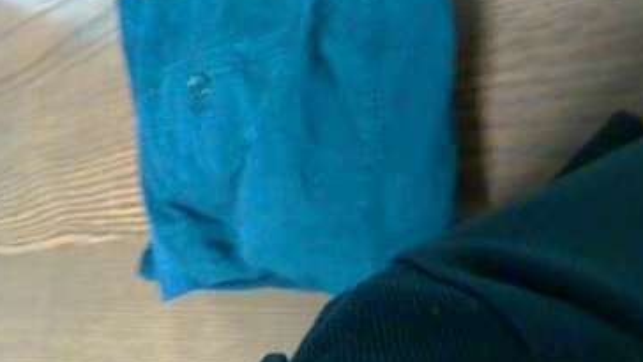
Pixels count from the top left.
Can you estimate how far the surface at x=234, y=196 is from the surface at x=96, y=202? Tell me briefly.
About 24.7 cm.

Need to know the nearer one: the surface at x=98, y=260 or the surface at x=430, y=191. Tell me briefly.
The surface at x=430, y=191.

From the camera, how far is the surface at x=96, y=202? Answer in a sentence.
It's roughly 54.4 cm from the lens.

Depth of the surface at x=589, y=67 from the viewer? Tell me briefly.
31.4 cm from the camera.

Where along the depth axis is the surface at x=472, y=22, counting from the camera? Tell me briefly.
Close to 35.6 cm.

